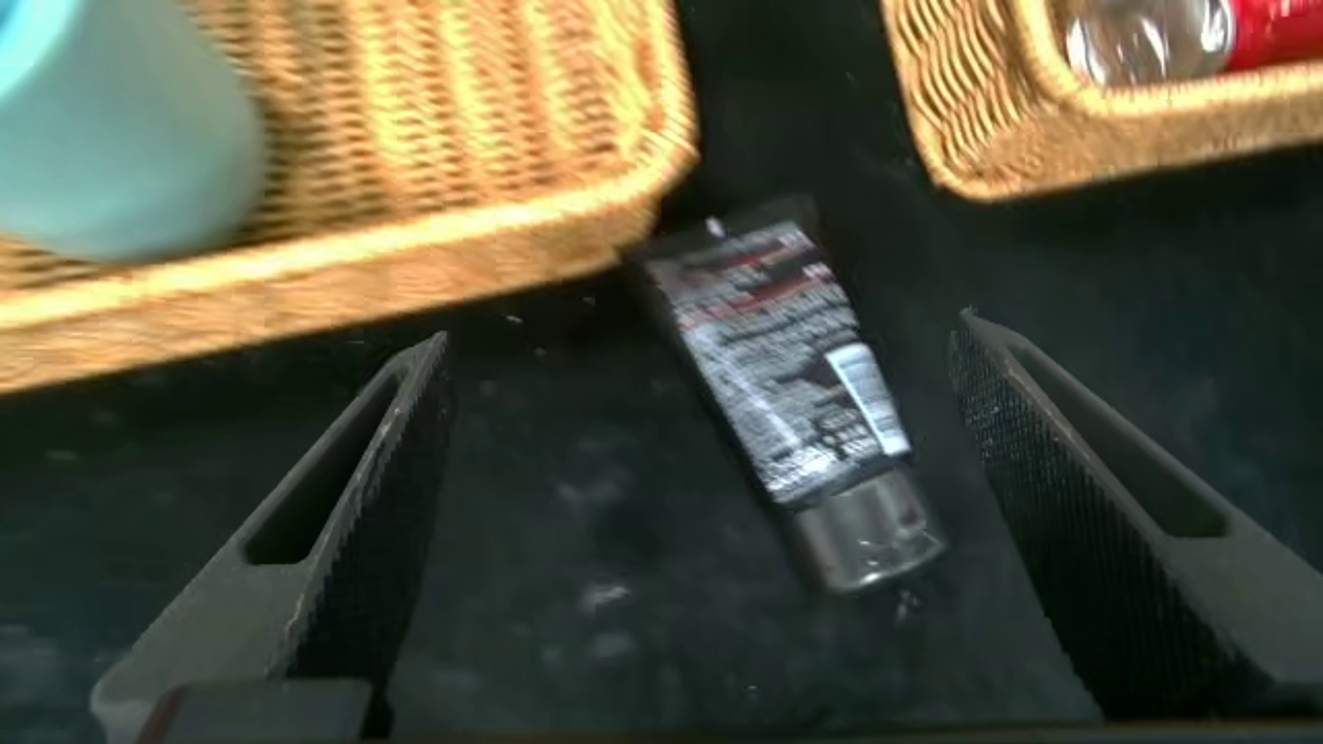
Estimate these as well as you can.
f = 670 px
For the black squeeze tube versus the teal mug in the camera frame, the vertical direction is down.
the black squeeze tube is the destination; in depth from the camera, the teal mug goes farther
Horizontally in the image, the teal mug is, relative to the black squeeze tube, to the left.
